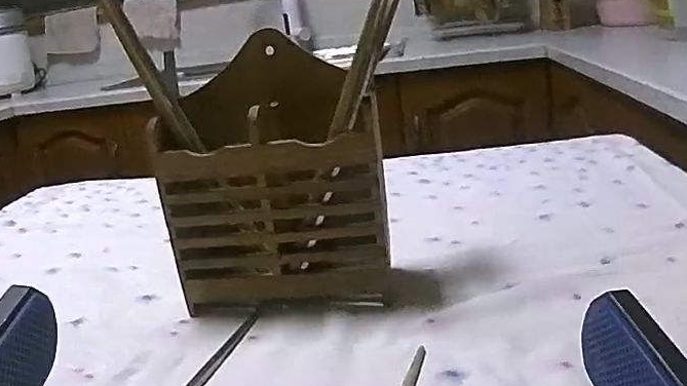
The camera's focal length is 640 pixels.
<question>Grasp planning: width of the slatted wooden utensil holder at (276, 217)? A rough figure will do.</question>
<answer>15 cm.</answer>
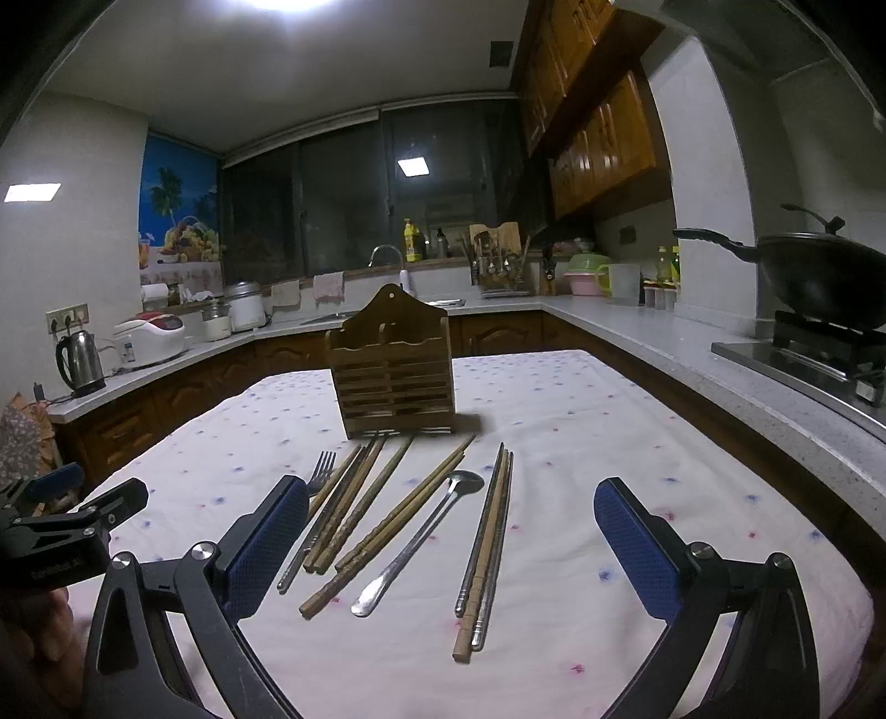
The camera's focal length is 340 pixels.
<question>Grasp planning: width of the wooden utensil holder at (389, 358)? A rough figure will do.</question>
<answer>15 cm.</answer>
